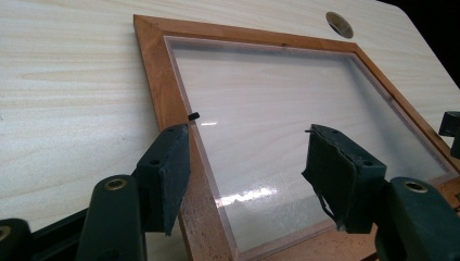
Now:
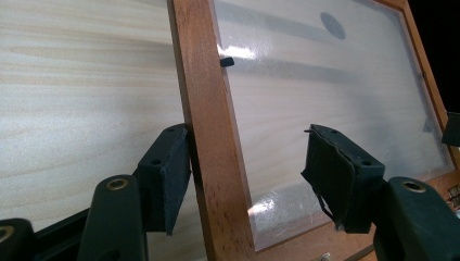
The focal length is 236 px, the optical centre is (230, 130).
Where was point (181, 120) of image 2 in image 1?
hidden
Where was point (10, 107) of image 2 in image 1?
[22, 129]
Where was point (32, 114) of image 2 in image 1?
[41, 135]
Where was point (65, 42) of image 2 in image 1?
[71, 65]
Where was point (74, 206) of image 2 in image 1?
hidden
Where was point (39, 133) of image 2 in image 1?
[48, 152]
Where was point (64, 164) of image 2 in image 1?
[70, 181]
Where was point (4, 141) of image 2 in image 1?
[17, 162]
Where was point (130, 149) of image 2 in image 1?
[132, 163]
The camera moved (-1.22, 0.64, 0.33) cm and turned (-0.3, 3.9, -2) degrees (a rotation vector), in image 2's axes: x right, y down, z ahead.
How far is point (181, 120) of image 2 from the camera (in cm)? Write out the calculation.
Same point in image 1: hidden, so can't triangulate
Depth by eye ≈ 15.8 cm
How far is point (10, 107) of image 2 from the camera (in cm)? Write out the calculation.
Same point in image 1: (22, 129)
Lens distortion: small
Corrected for the turn = (22, 129) rotated by (0.3, -3.9, 2) degrees = (-8, 120)
Disparity in x = -8 − 10 = -18 px
Pixels from centre = -8 − 230 = -238 px
Depth = (focal length × move right − pixels from centre × move ahead) / disparity = (236 × (-1.22) − (-238) × 0.33) / (-18) = (-287.92 − (-78.54)) / (-18) = -209.38 / (-18) = 11.6 cm
